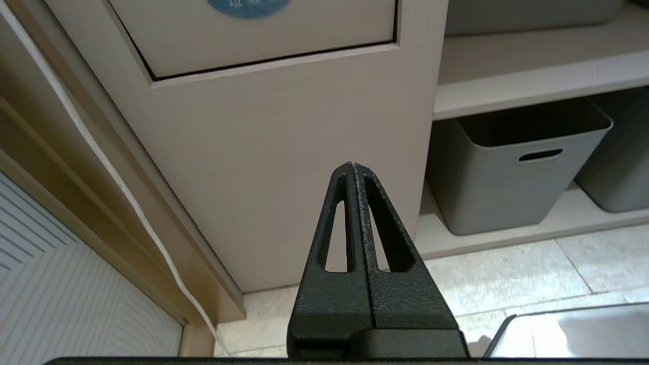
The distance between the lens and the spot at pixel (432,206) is 88.6 cm.
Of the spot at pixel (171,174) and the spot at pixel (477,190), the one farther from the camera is the spot at pixel (477,190).
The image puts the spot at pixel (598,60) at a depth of 52.5 cm.
